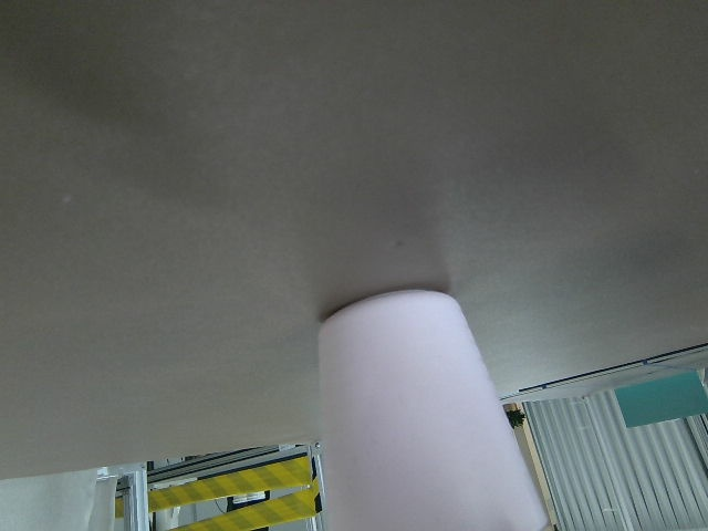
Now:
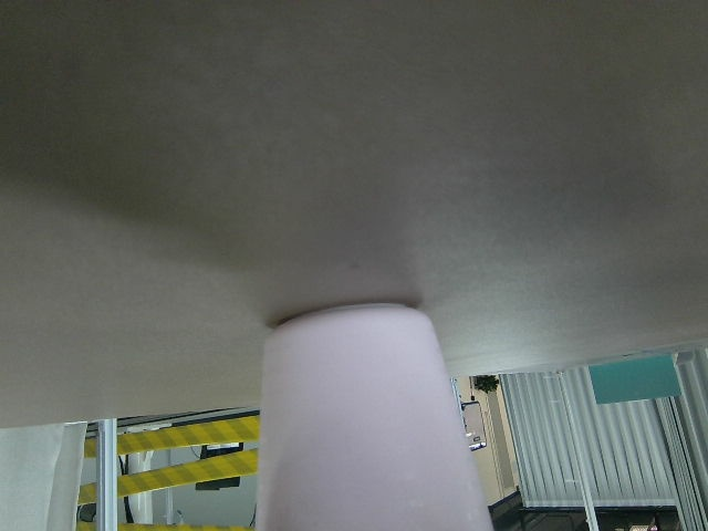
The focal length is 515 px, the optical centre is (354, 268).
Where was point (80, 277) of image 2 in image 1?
[195, 260]
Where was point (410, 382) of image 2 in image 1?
[447, 350]
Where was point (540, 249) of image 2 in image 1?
[544, 223]
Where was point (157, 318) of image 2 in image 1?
[235, 308]
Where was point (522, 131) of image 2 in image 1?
[519, 113]
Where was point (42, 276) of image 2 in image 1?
[169, 259]
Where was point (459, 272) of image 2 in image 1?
[480, 251]
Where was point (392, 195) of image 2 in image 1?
[430, 172]
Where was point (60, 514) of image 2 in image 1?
out of view
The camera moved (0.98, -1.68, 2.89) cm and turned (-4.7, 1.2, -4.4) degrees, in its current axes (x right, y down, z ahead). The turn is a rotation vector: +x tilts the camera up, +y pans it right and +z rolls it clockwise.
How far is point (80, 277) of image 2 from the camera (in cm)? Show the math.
In image 1: (195, 260)
Lens distortion: small
With the camera's turn undone = (195, 260) rotated by (4.7, -1.2, 4.4) degrees = (185, 205)
Disparity in x = 185 - 80 = 105 px
Pixels from centre = 185 - 354 = -169 px
Depth = (focal length * move right - pixels from centre * move ahead) / disparity = (515 * 0.98 - (-169) * 2.89) / 105 = (504.7 - (-488.41)) / 105 = 993.11 / 105 = 9.5 cm
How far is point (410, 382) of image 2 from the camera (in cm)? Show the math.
In image 1: (447, 350)
Lens distortion: small
With the camera's turn undone = (447, 350) rotated by (4.7, -1.2, 4.4) degrees = (430, 313)
Disparity in y = 313 - 382 = -69 px
Pixels from centre = 313 - 268 = 45 px
Depth = (focal length * move down - pixels from centre * move ahead) / disparity = (515 * (-1.68) - 45 * 2.89) / (-69) = (-865.2 - 130.05) / (-69) = -995.25 / (-69) = 14.4 cm
